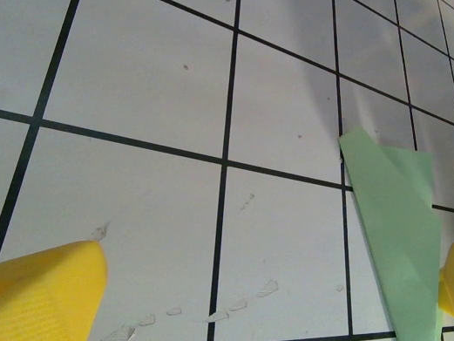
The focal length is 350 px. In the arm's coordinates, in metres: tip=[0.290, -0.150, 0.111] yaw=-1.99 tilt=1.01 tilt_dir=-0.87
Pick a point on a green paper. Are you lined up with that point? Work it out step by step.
Green paper: pixel (389, 177)
Going straight down, the gripper lands at: (155, 268)
Error right in the picture ≈ 0.158 m
Error up in the picture ≈ 0.066 m
Picture right, in the arm's axes = (cos(yaw), sin(yaw)) = (cos(-1.99), sin(-1.99)) = (-0.407, -0.913)
Picture up, in the arm's axes = (-sin(yaw), cos(yaw)) = (0.913, -0.407)
Move = error right · picture right + error up · picture up = 0.158 · (-0.407, -0.913) + 0.066 · (0.913, -0.407) = (-0.004, -0.171) m
Goal = tip + move = (0.290, -0.150) + (-0.004, -0.171) = (0.286, -0.321) m
Distance to move = √((-0.004)² + (-0.171)²) = 0.171 m
Lined up (within 0.02 m)? 0.171 ≥ 0.02, so no
